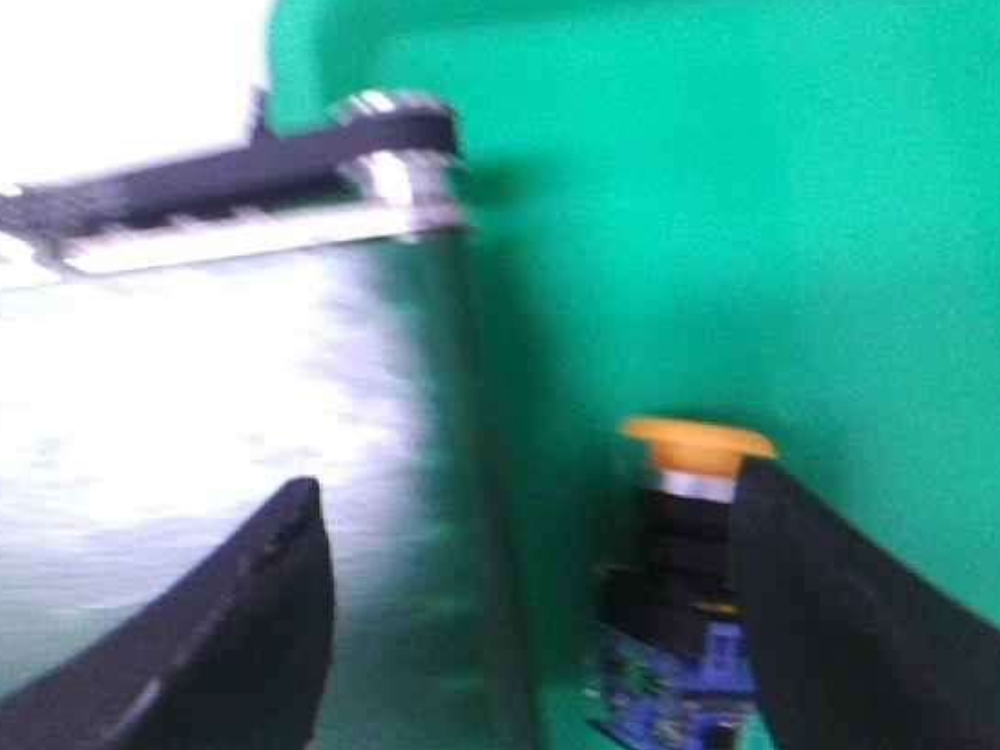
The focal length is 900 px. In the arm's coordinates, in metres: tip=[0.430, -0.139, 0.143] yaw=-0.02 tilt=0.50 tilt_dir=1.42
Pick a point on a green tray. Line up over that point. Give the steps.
Green tray: pixel (789, 121)
Spot straight below the gripper: (517, 493)
Error right in the image ~ 0.082 m
Error up in the image ~ 0.099 m
Image right, in the arm's axes = (cos(yaw), sin(yaw)) = (cos(-0.02), sin(-0.02)) = (1.000, -0.020)
Image up, in the arm's axes = (-sin(yaw), cos(yaw)) = (0.020, 1.000)
Move = error right * image right + error up * image up = 0.082 * (1.000, -0.020) + 0.099 * (0.020, 1.000) = (0.084, 0.097) m
Goal = tip + move = (0.430, -0.139) + (0.084, 0.097) = (0.514, -0.042) m
Distance to move = sqrt(0.084**2 + 0.097**2) = 0.128 m
Lined up before moving (within 0.02 m)? 0.128 >= 0.02, so no
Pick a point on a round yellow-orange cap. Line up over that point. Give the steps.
Round yellow-orange cap: pixel (683, 446)
Spot straight below the gripper: (517, 493)
Error right in the image ~ 0.041 m
Error up in the image ~ 0.008 m
Image right, in the arm's axes = (cos(yaw), sin(yaw)) = (cos(-0.02), sin(-0.02)) = (1.000, -0.020)
Image up, in the arm's axes = (-sin(yaw), cos(yaw)) = (0.020, 1.000)
Move = error right * image right + error up * image up = 0.041 * (1.000, -0.020) + 0.008 * (0.020, 1.000) = (0.041, 0.007) m
Goal = tip + move = (0.430, -0.139) + (0.041, 0.007) = (0.471, -0.132) m
Distance to move = sqrt(0.041**2 + 0.007**2) = 0.042 m
Lined up before moving (within 0.02 m)? 0.042 >= 0.02, so no
